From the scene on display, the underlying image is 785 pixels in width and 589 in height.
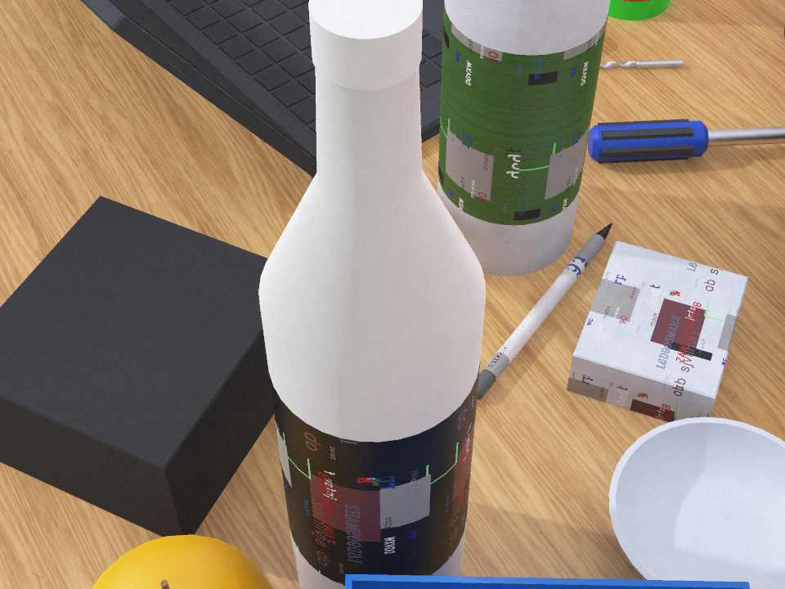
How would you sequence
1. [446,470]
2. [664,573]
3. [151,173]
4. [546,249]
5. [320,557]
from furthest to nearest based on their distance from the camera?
[151,173]
[546,249]
[664,573]
[320,557]
[446,470]

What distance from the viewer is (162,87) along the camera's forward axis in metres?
0.758

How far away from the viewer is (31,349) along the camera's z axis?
541 mm

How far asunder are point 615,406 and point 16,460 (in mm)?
288

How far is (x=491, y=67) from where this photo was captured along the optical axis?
0.552 meters

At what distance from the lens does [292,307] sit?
1.262 ft

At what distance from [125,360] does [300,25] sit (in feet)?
1.040

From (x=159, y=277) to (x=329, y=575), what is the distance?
16.4 cm

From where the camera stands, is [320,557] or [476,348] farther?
[320,557]

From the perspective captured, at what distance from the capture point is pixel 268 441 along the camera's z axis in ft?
1.933

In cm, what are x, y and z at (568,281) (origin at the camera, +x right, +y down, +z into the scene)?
(9.3, -0.7, 64.5)

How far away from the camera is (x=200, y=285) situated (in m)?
0.565

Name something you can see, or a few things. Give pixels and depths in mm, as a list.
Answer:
- pen (540, 312): 630 mm

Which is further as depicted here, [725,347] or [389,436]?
[725,347]

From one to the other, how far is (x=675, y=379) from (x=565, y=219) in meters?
0.112

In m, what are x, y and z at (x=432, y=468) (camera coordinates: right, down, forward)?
(0.014, 0.062, 0.435)

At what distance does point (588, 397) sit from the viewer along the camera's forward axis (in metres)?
0.605

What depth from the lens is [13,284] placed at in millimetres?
654
